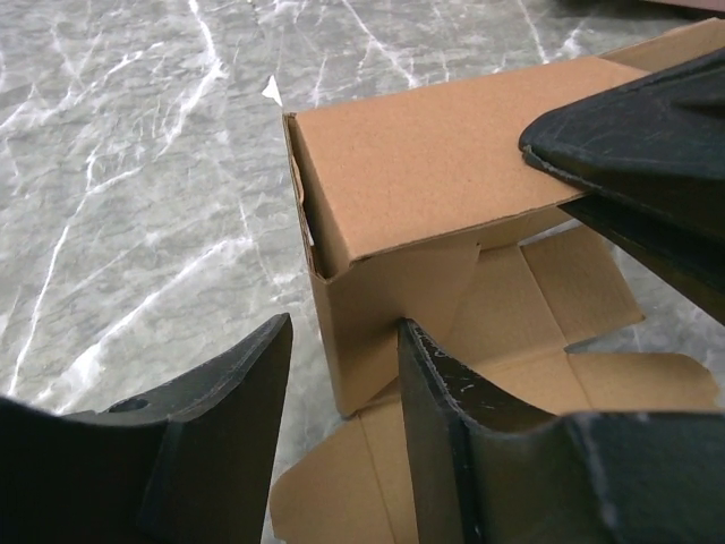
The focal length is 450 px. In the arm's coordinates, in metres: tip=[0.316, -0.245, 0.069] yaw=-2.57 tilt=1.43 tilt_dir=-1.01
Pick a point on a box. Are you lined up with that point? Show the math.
Box: at (421, 201)
Going straight down, the gripper lands at: (343, 327)
Offset right in the image ≈ 0.014 m
Offset up in the image ≈ 0.010 m
Image right, in the arm's axes = (cos(yaw), sin(yaw)) = (cos(-2.57), sin(-2.57)) = (-0.841, -0.541)
Image up, in the arm's axes = (-sin(yaw), cos(yaw)) = (0.541, -0.841)
Move = offset right * image right + offset up * image up = 0.014 * (-0.841, -0.541) + 0.010 * (0.541, -0.841) = (-0.006, -0.016) m
New position = tip + move = (0.316, -0.245) + (-0.006, -0.016) = (0.310, -0.261) m
Length of the move = sqrt((-0.006)^2 + (-0.016)^2) = 0.017 m
Lined up (within 0.02 m)? 0.017 < 0.02, so yes
